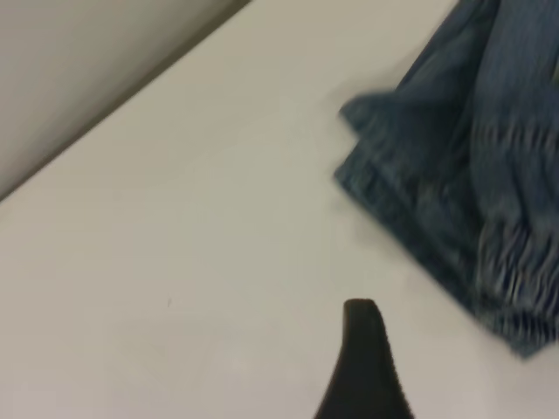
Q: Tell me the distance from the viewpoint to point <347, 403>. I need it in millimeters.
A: 84 millimeters
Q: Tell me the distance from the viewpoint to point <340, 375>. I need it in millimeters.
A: 93 millimeters
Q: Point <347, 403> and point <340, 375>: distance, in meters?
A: 0.009 meters
